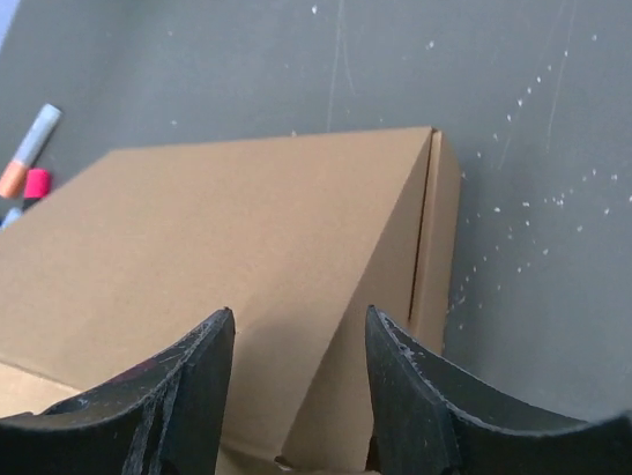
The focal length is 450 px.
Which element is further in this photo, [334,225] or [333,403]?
[334,225]

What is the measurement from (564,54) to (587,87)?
0.026 metres

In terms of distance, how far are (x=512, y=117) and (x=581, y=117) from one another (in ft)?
0.121

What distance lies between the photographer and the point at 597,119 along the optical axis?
256 mm

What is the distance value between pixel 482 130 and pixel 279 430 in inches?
9.01

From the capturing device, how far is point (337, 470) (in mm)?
143

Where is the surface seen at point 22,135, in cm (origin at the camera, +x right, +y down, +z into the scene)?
(-35.9, -12.4, 54.9)

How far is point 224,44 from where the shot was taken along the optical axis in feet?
1.369

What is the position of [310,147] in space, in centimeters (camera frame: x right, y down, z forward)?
(-0.3, -4.8, 24.5)

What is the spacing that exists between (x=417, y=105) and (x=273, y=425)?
244 mm

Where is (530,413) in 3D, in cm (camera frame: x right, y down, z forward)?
(3.4, 2.8, 7.1)

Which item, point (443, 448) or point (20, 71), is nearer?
point (443, 448)

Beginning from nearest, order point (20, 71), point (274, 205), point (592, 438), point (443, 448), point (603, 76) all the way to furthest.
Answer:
point (592, 438)
point (443, 448)
point (274, 205)
point (603, 76)
point (20, 71)

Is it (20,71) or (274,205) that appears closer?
(274,205)

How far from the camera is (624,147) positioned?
0.246 m

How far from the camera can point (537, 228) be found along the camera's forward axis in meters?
0.255

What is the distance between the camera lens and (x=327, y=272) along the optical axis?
170mm

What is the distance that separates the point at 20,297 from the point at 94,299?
5.0 centimetres

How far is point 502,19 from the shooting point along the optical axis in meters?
0.298

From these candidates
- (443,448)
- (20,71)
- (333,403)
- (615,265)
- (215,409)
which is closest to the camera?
(443,448)

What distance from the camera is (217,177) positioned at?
0.811 ft

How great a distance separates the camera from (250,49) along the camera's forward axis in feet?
1.313

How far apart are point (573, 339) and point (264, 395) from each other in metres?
0.177
